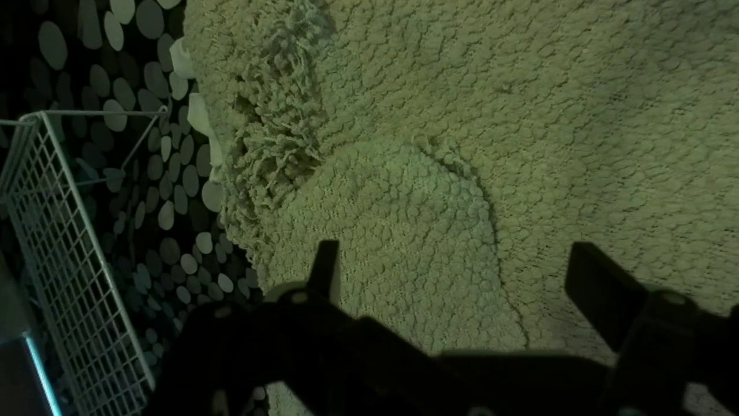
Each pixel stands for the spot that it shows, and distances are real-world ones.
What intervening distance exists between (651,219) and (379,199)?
0.677 feet

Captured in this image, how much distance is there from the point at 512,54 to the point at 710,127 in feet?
0.479

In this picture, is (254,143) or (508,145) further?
(254,143)

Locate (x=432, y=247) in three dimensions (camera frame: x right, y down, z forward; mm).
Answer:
(51, 32, 364)

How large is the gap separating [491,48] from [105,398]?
40.86 inches

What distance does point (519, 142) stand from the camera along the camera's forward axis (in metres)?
0.348

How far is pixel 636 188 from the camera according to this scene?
1.015 ft

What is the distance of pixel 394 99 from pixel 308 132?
97 millimetres

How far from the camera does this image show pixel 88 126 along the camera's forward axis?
79.2 centimetres

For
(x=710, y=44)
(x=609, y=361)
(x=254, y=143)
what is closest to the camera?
(x=710, y=44)

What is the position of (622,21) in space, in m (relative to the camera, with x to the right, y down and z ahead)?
(0.177, -0.134, 0.300)

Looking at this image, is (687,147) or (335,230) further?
(335,230)

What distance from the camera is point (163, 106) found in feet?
2.127

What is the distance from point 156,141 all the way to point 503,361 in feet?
2.320

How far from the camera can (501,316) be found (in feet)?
1.200

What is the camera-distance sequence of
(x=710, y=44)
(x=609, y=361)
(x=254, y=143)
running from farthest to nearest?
(x=254, y=143), (x=609, y=361), (x=710, y=44)

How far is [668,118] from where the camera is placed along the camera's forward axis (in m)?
0.296

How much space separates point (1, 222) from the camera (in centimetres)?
115.7

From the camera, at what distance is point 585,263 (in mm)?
148

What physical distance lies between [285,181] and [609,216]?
308 millimetres

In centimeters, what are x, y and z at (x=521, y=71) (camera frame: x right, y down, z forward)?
(11.9, -11.1, 33.9)

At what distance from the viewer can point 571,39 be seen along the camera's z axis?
31.8 centimetres

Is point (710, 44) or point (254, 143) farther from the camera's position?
point (254, 143)
